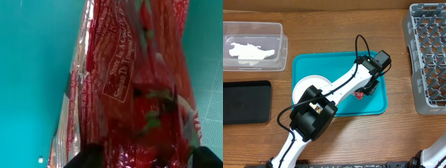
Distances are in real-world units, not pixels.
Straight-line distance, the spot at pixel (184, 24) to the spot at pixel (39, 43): 56 millimetres.
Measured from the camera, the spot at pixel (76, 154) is 89 millimetres away.
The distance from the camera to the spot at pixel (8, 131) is 129 millimetres.
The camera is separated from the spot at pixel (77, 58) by 96 millimetres.
